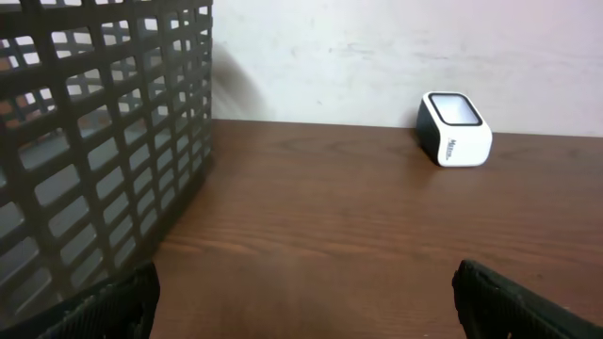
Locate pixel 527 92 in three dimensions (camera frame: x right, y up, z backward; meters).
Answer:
(0.431, 0.148, -0.584)

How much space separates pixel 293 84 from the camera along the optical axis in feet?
1.909

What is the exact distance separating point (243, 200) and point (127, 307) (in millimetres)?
323

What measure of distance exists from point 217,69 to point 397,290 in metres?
0.481

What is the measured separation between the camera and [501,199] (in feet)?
1.394

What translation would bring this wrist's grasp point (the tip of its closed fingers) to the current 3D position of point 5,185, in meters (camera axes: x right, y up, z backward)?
(-0.137, 0.026, -0.045)

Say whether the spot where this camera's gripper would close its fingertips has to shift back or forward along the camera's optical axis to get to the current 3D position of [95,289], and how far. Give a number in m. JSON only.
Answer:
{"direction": "back", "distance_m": 0.024}

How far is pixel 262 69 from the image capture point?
568mm

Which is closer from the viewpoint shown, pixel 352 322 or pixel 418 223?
pixel 352 322

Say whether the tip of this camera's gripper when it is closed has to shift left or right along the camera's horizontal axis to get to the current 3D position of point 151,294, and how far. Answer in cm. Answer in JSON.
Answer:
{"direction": "left", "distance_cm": 4.5}

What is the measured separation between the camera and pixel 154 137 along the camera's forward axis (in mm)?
259

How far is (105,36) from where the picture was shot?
0.185 meters

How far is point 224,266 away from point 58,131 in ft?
0.632

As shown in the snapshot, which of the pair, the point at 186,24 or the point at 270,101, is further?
the point at 270,101

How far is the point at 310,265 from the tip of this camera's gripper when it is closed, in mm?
227

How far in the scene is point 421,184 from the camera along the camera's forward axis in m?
0.449

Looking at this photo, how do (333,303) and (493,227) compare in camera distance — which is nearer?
(333,303)

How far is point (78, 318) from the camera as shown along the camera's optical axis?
63 mm

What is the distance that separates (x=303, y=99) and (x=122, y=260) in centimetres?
43.4

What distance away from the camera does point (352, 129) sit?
0.606 meters

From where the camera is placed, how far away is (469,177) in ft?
1.543

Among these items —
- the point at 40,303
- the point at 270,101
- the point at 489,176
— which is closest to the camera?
the point at 40,303

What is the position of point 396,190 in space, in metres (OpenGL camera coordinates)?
(0.131, -0.030, -0.432)

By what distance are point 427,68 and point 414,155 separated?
0.173 meters

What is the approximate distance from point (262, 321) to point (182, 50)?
0.252 meters

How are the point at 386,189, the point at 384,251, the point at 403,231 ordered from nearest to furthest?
1. the point at 384,251
2. the point at 403,231
3. the point at 386,189

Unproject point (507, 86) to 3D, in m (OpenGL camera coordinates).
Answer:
(0.388, 0.159, -0.578)
